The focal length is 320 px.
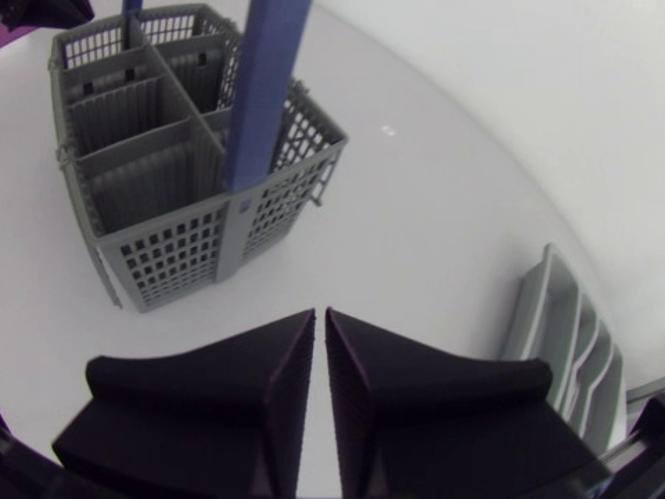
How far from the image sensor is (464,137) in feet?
1.635

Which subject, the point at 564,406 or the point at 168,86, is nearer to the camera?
the point at 168,86

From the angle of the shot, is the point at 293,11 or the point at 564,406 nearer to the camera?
the point at 293,11

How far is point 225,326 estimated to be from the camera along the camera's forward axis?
218 mm

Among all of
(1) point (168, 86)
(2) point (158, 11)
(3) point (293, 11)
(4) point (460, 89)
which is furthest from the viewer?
(4) point (460, 89)

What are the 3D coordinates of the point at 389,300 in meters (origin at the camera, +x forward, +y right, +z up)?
(0.284, 0.053, -0.047)

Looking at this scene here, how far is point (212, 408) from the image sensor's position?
3.7 cm

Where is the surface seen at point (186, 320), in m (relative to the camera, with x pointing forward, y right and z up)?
(0.208, -0.106, -0.053)

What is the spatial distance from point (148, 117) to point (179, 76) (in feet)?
0.190

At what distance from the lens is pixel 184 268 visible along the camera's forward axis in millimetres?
177

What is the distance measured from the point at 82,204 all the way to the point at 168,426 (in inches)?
4.45

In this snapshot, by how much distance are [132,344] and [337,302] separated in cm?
16.7

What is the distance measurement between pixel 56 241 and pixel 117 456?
25.4 cm

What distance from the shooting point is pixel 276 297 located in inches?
9.62

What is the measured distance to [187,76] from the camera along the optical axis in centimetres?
21.6

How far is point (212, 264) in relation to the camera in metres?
0.195

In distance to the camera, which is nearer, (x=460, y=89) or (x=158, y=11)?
(x=158, y=11)

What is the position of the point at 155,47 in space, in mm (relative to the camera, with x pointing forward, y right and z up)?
(179, -137, 155)

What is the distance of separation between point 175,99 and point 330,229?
0.180m

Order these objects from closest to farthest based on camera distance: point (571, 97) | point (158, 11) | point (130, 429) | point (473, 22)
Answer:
1. point (130, 429)
2. point (158, 11)
3. point (571, 97)
4. point (473, 22)

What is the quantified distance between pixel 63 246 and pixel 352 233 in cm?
26.5

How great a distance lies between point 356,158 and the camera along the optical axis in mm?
356

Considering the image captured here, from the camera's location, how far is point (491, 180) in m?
0.465
